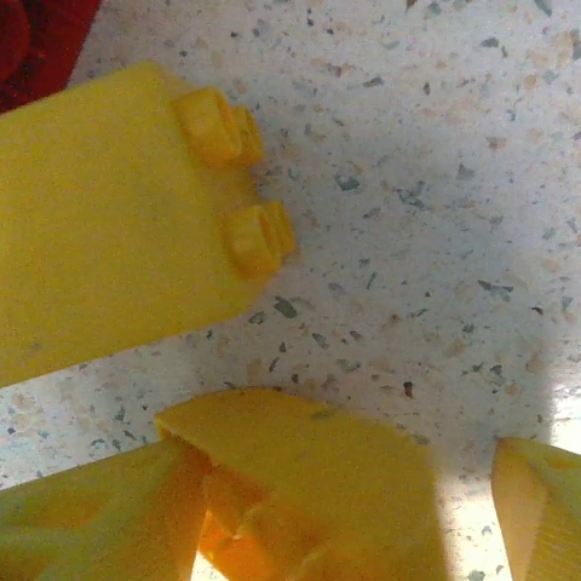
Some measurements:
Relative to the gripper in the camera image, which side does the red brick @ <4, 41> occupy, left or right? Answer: left
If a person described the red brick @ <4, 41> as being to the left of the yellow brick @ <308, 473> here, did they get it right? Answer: yes
